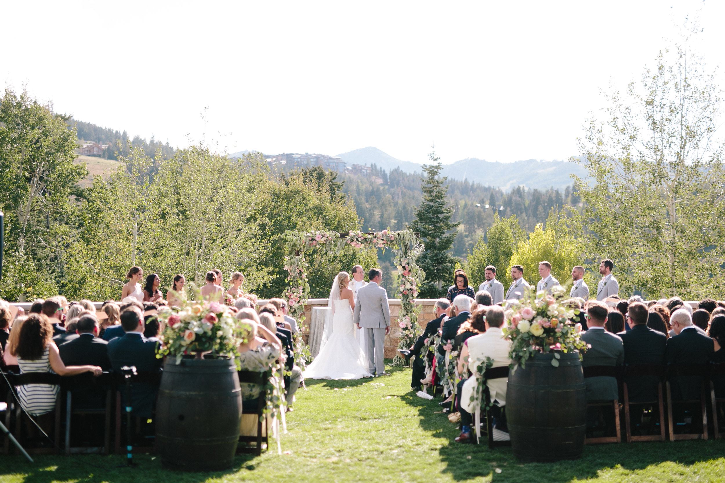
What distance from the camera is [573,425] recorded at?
4867 millimetres

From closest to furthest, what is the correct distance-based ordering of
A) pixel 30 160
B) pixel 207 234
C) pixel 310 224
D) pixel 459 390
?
pixel 459 390
pixel 207 234
pixel 30 160
pixel 310 224

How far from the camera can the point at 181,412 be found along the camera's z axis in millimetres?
4461

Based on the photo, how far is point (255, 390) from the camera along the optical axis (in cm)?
524

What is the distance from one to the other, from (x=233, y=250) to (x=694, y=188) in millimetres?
16573

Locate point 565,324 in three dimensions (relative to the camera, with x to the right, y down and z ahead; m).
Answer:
(1.85, 0.76, 5.00)

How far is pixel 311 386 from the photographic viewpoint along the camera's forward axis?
30.5ft

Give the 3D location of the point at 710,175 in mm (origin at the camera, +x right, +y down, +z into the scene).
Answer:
(10873, -2065, 17125)

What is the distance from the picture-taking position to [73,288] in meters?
20.3

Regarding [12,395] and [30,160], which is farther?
[30,160]

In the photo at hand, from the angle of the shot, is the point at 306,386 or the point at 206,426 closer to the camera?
the point at 206,426

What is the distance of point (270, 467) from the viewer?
15.8 feet

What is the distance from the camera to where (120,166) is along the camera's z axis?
19.8 metres

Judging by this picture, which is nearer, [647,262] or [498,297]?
[498,297]

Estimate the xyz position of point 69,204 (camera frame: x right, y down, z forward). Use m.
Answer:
(-16.06, -2.02, 30.08)

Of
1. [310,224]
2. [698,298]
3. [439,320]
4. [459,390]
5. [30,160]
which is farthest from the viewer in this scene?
[310,224]

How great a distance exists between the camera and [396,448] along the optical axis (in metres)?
5.48

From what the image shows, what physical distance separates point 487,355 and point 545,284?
5286 millimetres

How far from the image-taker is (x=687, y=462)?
16.1 ft

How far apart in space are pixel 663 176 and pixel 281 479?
16899mm

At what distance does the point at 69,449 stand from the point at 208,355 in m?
1.68

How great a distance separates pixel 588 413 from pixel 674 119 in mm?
15234

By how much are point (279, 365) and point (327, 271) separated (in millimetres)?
38209
